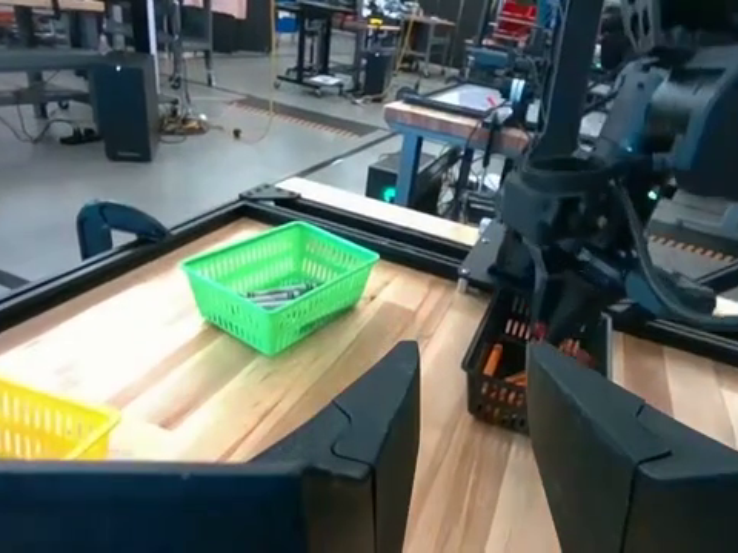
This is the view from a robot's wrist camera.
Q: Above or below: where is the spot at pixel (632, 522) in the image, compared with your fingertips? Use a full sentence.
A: In the image, the spot at pixel (632, 522) is below the fingertips.
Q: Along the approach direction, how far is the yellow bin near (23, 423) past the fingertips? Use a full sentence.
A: Projected onto the approach axis, the distance from the fingertips to the yellow bin near (23, 423) comes to 143 mm.
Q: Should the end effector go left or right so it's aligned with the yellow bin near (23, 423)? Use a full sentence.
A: The yellow bin near (23, 423) is positioned to the gripper's left.
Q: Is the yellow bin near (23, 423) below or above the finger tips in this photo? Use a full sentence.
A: The yellow bin near (23, 423) appears below the finger tips in the photo.
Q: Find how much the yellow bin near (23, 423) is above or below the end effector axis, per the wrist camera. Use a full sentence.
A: Viewed through the wrist-mounted camera, the yellow bin near (23, 423) is displaced vertically from the gripper's boresight by 120 mm down.
